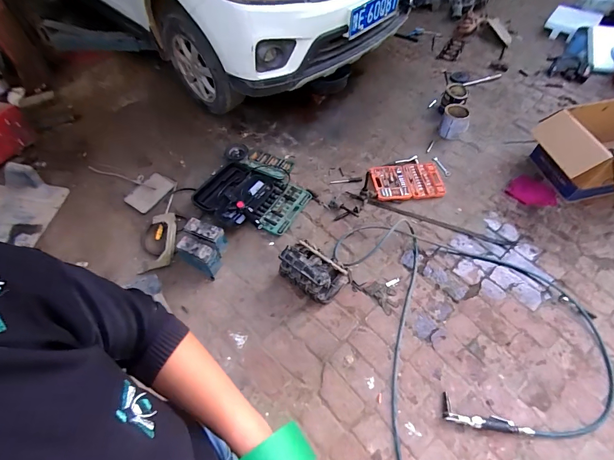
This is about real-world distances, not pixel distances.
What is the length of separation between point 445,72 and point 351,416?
90.43 inches

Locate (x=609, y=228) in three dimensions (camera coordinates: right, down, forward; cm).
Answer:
(151.8, -0.7, 167.3)

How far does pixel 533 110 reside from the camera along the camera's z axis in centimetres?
216.3

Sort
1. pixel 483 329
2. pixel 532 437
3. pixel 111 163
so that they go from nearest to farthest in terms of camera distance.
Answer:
pixel 532 437 → pixel 483 329 → pixel 111 163

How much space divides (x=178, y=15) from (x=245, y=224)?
3.791 feet

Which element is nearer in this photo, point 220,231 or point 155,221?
point 220,231

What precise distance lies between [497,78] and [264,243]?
2035 mm

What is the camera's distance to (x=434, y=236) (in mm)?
1679

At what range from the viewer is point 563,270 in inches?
61.40

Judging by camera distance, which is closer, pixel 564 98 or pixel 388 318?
pixel 388 318

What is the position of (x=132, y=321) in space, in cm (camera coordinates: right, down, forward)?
(-18.5, 9.7, 35.4)

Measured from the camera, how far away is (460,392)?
4.229 feet

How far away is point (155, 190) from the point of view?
1901mm

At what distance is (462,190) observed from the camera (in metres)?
1.828

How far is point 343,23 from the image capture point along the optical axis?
1.711m

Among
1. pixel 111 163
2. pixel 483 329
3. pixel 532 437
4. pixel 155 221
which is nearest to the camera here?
pixel 532 437

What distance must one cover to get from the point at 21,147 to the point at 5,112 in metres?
0.236

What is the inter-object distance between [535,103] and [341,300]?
6.213 ft

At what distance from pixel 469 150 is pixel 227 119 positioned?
5.079ft

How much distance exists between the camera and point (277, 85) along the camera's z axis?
1.773 meters

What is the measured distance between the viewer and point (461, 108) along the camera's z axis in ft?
6.645

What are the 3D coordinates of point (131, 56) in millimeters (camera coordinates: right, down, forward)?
(-1239, -1224, 2349)
